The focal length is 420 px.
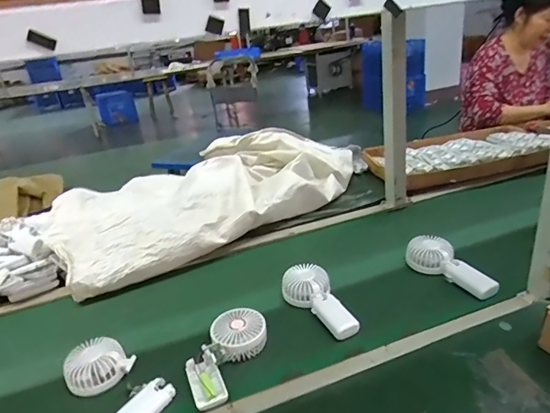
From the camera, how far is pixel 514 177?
4.028 ft

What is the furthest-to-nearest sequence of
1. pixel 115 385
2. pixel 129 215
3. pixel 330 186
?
pixel 330 186, pixel 129 215, pixel 115 385

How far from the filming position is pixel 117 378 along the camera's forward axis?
630mm

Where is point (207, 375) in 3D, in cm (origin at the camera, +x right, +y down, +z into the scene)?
(-10.1, 25.2, 62.6)

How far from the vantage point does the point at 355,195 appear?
3.802 ft

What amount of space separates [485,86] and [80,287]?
1.475 metres

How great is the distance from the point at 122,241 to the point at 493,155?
0.997 meters

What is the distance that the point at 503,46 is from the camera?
5.308ft

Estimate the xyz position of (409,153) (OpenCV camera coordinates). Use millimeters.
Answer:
(407, -162, 1274)

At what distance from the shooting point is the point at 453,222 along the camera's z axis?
1.155m

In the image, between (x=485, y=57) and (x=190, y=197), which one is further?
(x=485, y=57)

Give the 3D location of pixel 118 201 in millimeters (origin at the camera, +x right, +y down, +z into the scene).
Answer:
(-383, -12, 1032)

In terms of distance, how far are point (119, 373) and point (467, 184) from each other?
1015 millimetres

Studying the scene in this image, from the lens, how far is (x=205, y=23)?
15.60 inches

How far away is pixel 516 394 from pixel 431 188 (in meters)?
0.687

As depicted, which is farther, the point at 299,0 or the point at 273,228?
the point at 273,228

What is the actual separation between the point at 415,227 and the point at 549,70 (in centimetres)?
114.9

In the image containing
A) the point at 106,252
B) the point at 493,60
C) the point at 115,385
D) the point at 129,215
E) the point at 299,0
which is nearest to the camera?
the point at 299,0

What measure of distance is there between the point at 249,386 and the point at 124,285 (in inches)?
15.19

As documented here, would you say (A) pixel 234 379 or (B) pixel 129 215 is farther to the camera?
(B) pixel 129 215

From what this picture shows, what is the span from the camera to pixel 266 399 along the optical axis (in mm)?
579

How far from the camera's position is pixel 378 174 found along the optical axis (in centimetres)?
125.8

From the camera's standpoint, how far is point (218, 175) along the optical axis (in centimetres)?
105.1
